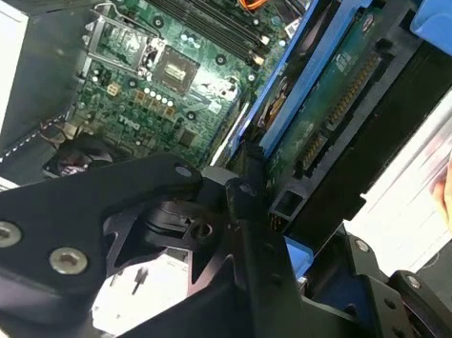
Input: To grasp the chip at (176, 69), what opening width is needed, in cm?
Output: 4.2 centimeters
